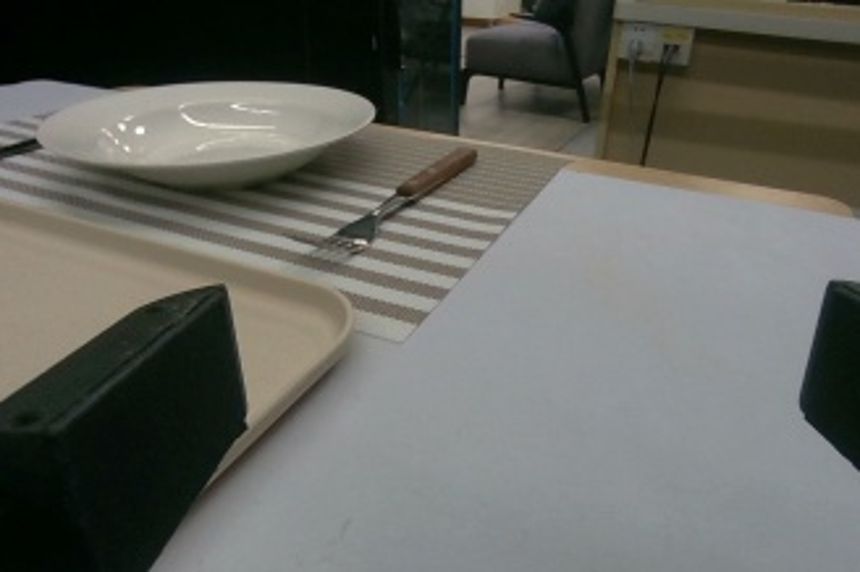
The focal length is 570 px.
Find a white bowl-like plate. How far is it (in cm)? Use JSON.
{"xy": [205, 127], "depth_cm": 44.9}
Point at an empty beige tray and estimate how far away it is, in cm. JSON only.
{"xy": [45, 303], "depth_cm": 25.0}
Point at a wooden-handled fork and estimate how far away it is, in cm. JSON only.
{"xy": [399, 200], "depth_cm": 36.5}
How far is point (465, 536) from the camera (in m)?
0.164
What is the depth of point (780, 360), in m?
0.240
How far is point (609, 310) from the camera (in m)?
0.269
